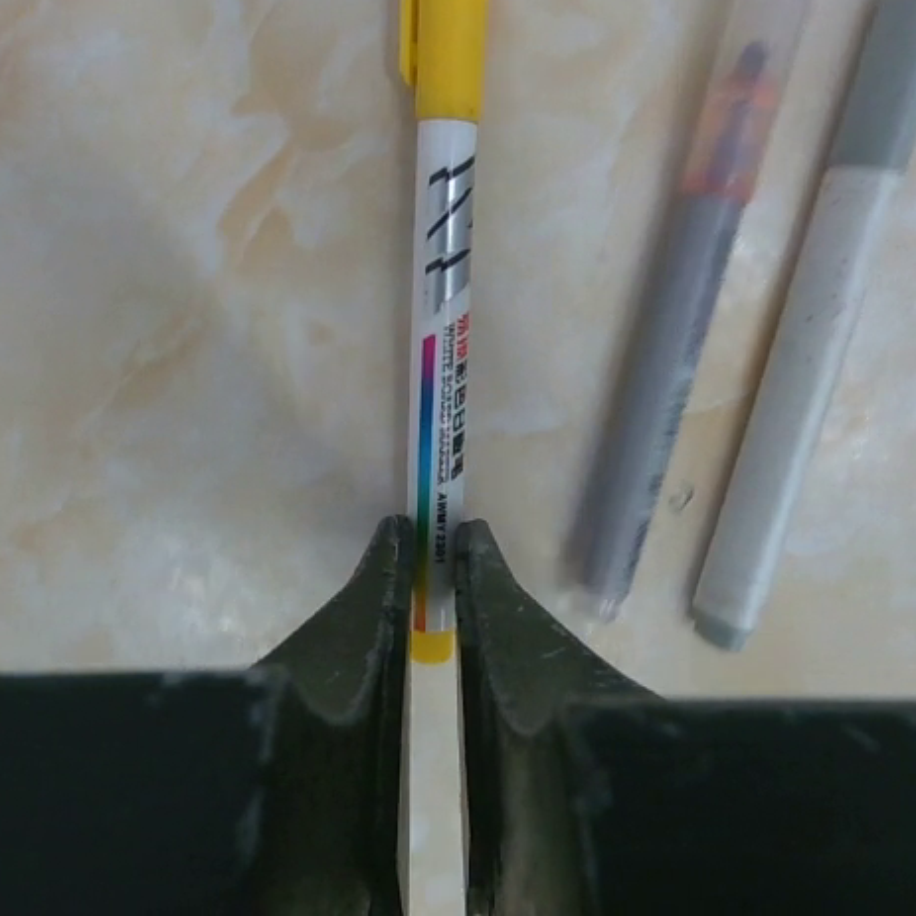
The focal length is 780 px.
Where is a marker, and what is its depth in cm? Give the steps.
Position in the image: (907, 40)
Edges: (787, 298), (855, 320)
Span in the image = √((855 - 787)² + (320 - 298)²) = 71 px
Real span ≈ 1.2 cm
Distance from the camera = focal length × real span / span in the image = 780 × 1.2 / 71 = 13.2 cm
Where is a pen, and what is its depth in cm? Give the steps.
Position in the image: (770, 0)
Edges: (653, 276), (718, 295)
Span in the image = √((718 - 653)² + (295 - 276)²) = 68 px
Real span ≈ 1.2 cm
Distance from the camera = focal length × real span / span in the image = 780 × 1.2 / 68 = 13.8 cm
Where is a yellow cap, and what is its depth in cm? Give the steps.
Position in the image: (432, 4)
Edges: (400, 41), (483, 44)
Span in the image = √((483 - 400)² + (44 - 41)²) = 83 px
Real span ≈ 1.4 cm
Distance from the camera = focal length × real span / span in the image = 780 × 1.4 / 83 = 13.2 cm
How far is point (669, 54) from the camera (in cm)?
13.4
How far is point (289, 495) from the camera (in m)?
0.152
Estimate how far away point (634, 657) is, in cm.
16.3
